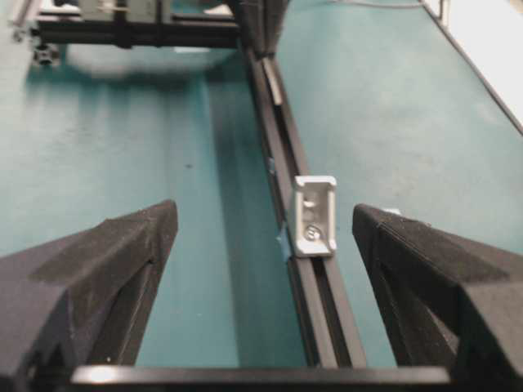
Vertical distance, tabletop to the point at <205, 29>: 3 cm
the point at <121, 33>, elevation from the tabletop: 3 cm
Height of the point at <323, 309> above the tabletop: 3 cm
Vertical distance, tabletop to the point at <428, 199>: 0 cm
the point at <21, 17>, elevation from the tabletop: 4 cm
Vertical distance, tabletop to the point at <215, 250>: 0 cm
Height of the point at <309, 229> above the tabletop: 4 cm
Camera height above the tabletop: 23 cm
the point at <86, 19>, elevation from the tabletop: 4 cm
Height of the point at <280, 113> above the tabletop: 4 cm
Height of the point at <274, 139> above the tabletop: 4 cm
